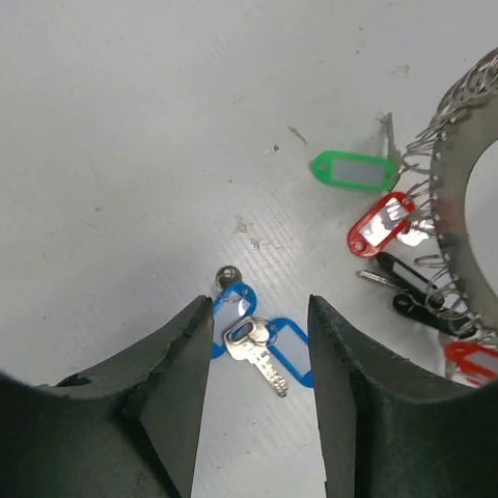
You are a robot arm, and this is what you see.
In a NumPy image array indexed as img[row, col] with row 0 at the top, is the row index of the green tag at (348, 170) larger than that of the blue-tagged key at (287, 342)?
no
A tight bounding box around the red tag at (384, 220) must grow to also include the blue-tagged key at (287, 342). Which side edge has to be pushed outward, the right or left one?
left
Picture this frame reflected across its horizontal center line. On which side of the red tag at (384, 220), right or left, does the blue-tagged key at (287, 342) land?
left
With the camera turning leftward, would whatever is at the centre of the current view leave the shot later or earlier than the green tag at (348, 170)?
later
